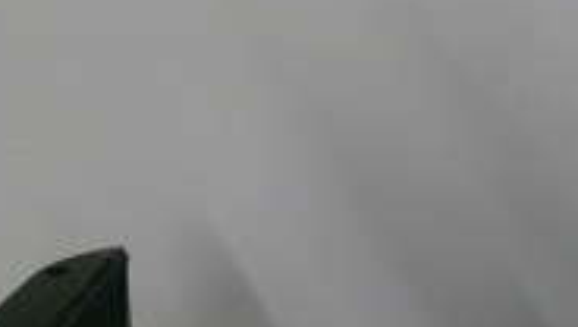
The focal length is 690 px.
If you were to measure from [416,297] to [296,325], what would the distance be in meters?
0.02

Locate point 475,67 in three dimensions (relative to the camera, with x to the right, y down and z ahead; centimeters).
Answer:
(3.7, -1.9, 13.5)

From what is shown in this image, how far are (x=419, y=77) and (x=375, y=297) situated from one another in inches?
1.78

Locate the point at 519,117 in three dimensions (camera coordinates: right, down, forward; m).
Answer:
(0.044, -0.008, 0.129)

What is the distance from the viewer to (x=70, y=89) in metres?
0.15

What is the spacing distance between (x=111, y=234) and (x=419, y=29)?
0.07 meters

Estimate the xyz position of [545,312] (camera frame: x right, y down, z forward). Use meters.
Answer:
(0.044, 0.026, 0.113)

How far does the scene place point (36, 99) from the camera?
0.15 metres

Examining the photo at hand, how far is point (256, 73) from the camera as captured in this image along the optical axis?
0.14 m

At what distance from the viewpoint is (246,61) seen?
0.14 m

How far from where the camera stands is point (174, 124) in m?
0.14

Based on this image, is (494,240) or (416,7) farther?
(416,7)

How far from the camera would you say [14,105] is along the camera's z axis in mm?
146

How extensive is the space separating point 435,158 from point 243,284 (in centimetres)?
4.3

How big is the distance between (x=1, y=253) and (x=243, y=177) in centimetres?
4.8

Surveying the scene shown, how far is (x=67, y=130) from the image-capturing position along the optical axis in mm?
142

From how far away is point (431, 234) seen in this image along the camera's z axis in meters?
0.12

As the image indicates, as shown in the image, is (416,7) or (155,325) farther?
(416,7)

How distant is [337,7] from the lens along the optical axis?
14.6 centimetres

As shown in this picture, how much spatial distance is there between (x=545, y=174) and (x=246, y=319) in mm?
60
